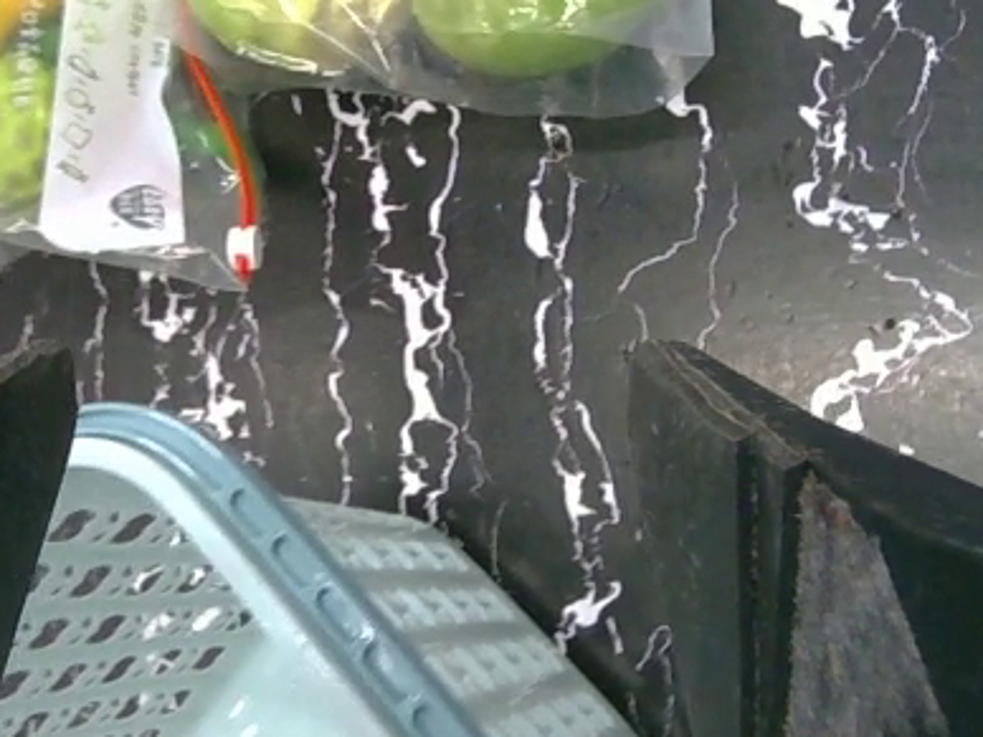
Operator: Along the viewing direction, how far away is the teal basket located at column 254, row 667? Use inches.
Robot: 15.5 inches.
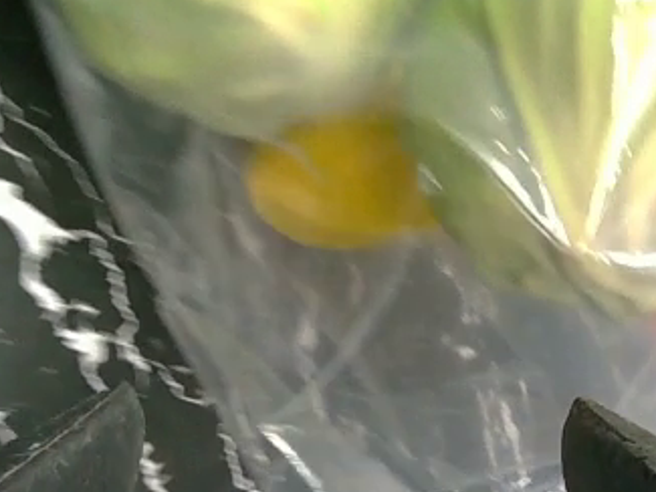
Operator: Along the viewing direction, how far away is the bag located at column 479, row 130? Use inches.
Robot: 6.1 inches.
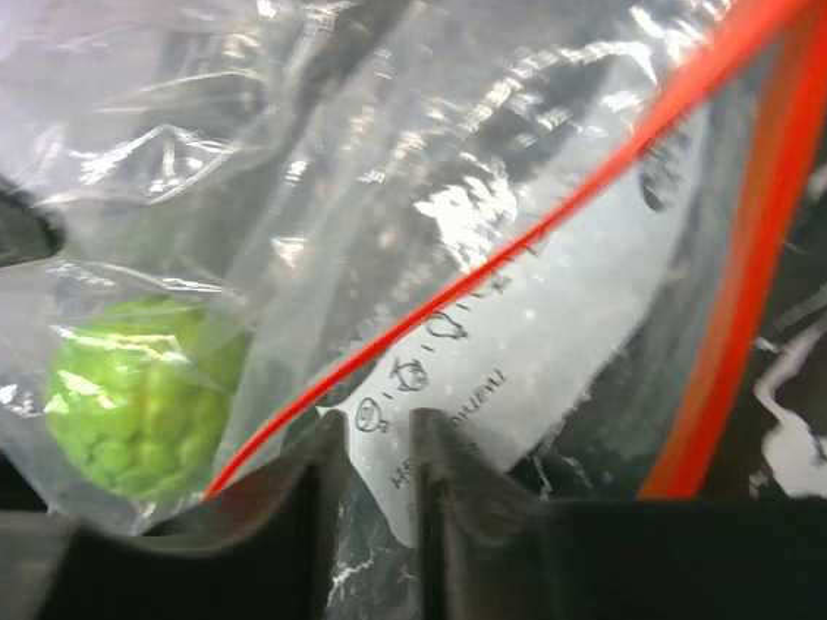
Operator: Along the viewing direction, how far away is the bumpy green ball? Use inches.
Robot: 7.2 inches.
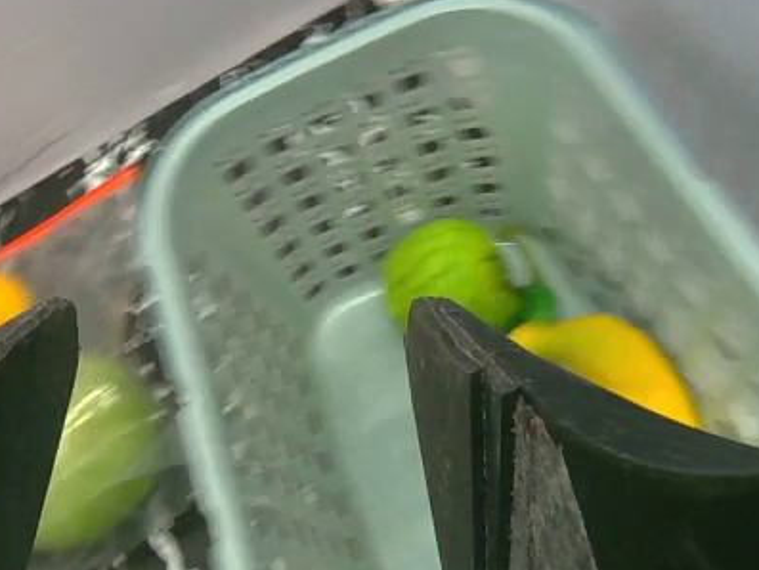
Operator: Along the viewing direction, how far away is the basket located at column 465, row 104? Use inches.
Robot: 13.8 inches.
